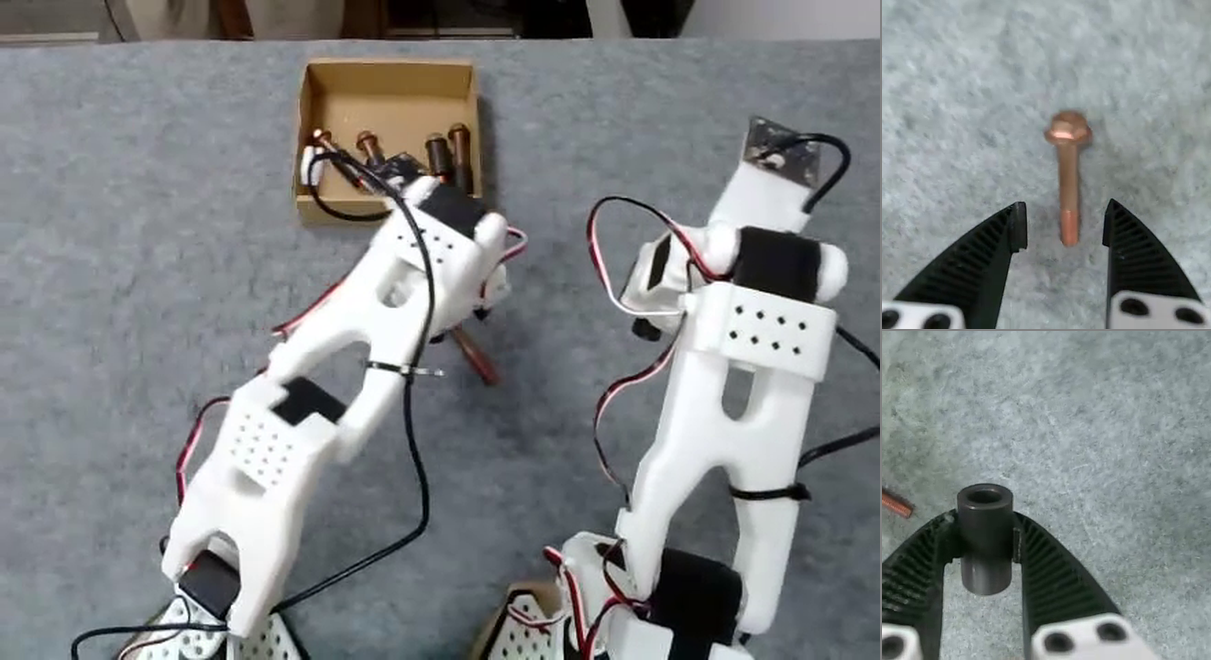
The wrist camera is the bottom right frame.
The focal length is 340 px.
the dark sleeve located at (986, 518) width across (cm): 2
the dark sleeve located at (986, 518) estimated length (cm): 4
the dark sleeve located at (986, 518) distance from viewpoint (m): 0.12
